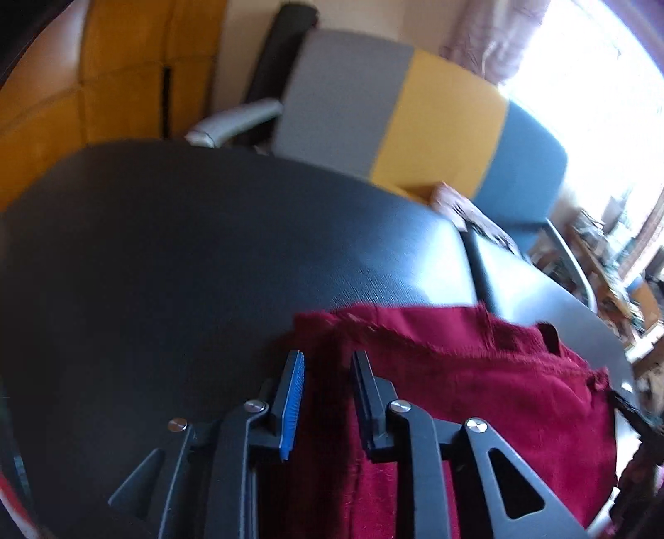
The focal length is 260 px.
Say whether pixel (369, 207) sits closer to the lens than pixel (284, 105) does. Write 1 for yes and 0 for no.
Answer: 1
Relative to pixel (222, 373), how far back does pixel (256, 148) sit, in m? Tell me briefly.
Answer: Estimated 0.692 m.
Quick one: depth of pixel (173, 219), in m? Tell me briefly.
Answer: I'd say 0.231 m.
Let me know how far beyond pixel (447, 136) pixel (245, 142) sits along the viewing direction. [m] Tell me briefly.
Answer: 0.174 m, approximately.
